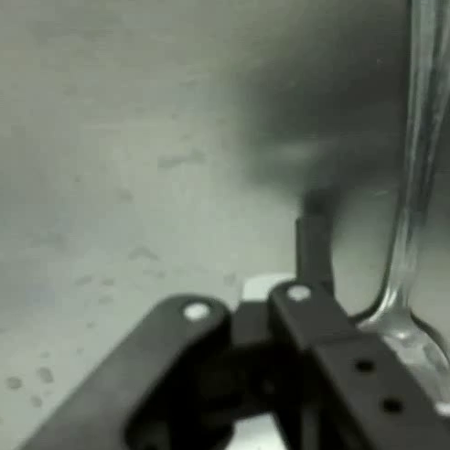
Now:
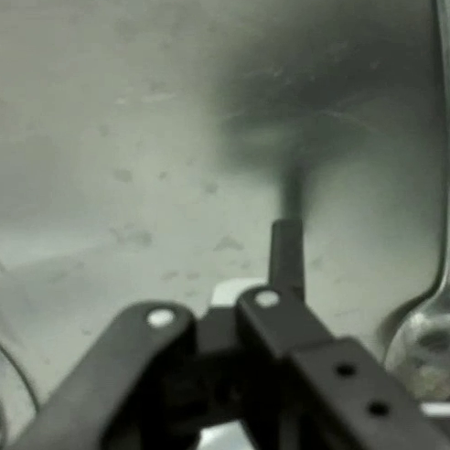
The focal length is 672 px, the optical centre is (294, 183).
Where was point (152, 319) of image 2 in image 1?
on the gripper
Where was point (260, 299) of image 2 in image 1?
on the gripper
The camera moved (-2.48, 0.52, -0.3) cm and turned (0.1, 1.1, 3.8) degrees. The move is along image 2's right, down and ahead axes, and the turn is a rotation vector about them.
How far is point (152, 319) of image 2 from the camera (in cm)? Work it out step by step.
In image 1: it moves with the camera, so can't triangulate
Depth ≈ 11.4 cm
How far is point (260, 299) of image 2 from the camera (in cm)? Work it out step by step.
In image 1: it moves with the camera, so can't triangulate
Depth ≈ 12.2 cm
